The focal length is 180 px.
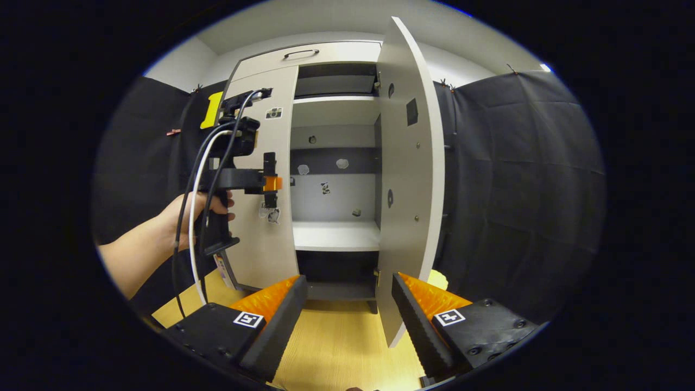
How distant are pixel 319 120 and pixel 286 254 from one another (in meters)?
0.545

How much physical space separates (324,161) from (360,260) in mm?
509

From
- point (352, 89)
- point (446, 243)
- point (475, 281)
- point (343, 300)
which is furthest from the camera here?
point (446, 243)

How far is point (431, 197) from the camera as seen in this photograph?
0.168m

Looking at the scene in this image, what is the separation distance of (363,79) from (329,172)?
0.452 m

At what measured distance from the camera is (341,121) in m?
0.623

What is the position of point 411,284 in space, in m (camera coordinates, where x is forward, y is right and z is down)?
(0.117, 0.049, 0.076)

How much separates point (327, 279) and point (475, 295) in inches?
39.98

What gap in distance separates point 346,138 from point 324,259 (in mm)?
597

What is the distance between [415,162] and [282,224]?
14.11 inches

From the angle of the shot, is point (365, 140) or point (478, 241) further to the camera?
point (478, 241)

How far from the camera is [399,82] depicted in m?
0.218

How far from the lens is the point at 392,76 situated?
250 millimetres

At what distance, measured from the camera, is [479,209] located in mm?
842

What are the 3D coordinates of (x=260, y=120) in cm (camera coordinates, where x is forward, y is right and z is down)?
(37.3, -23.4, -23.7)

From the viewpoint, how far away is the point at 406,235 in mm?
245

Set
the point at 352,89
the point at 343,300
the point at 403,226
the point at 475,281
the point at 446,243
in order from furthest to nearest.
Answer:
the point at 446,243, the point at 475,281, the point at 352,89, the point at 343,300, the point at 403,226

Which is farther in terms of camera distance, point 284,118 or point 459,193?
point 459,193

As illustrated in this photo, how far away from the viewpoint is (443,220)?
1056 millimetres

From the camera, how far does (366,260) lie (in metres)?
0.729

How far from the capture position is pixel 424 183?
183 millimetres

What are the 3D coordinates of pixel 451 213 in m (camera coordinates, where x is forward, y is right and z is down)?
(1.048, 0.704, 0.108)

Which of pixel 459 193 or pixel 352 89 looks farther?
pixel 459 193
